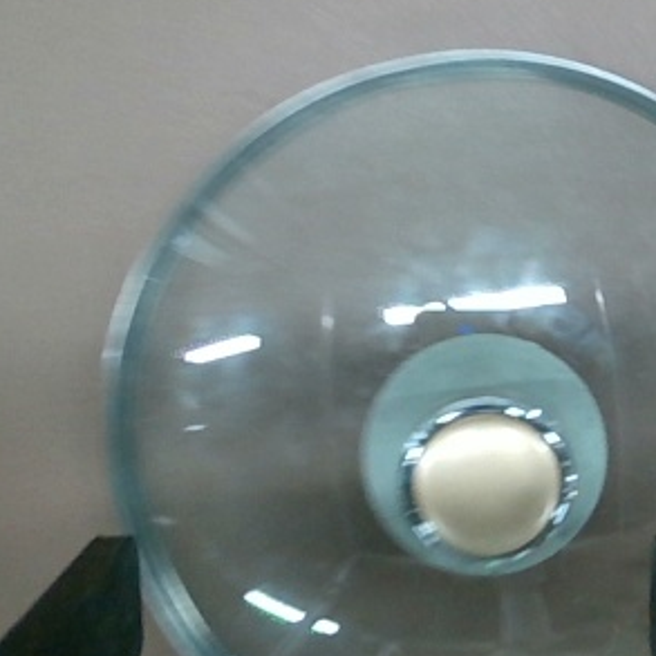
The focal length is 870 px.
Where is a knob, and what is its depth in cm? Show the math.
Pixel: (480, 486)
Endpoints: (433, 529), (543, 437)
Apparent size = √((543 − 433)² + (529 − 437)²) = 143 px
Real size ≈ 3.7 cm
Depth = focal length × real size ÷ apparent size = 870 × 3.7 ÷ 143 = 22.5 cm
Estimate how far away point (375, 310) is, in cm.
27.8
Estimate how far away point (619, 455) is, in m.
0.278
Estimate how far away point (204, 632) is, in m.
0.279
